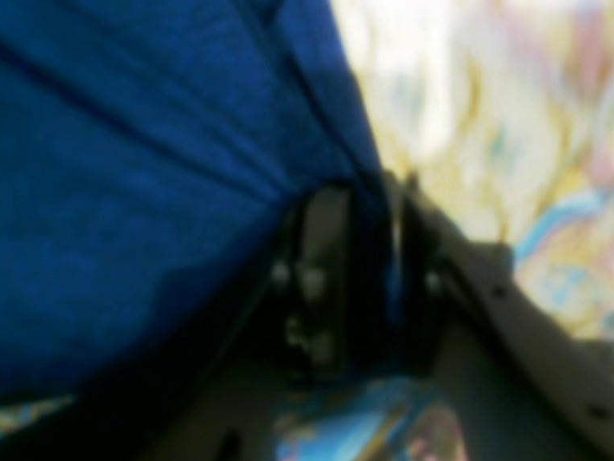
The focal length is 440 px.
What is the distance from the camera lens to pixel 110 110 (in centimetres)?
11.0

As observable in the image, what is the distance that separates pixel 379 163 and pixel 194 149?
0.044 m

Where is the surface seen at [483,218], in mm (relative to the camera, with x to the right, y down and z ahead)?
(48, -3, 113)

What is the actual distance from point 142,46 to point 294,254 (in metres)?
0.057

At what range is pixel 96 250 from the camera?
12.3cm

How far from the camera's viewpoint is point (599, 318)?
119 mm

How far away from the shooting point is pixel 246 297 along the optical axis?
8.3cm

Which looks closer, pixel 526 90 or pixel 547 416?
pixel 547 416

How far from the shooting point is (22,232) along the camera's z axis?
12.4 cm

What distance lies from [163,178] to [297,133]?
0.116 feet

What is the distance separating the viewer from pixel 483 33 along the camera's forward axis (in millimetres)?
98

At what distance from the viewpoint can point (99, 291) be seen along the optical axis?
127mm

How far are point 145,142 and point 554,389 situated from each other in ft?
0.330

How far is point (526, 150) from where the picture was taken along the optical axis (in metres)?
0.106

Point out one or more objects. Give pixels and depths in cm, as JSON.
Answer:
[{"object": "shirt", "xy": [54, 174], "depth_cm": 11.7}]

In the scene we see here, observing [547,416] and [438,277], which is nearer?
[547,416]

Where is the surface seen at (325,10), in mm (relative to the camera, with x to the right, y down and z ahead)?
(5, -49, 99)

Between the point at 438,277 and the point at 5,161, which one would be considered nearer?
the point at 438,277
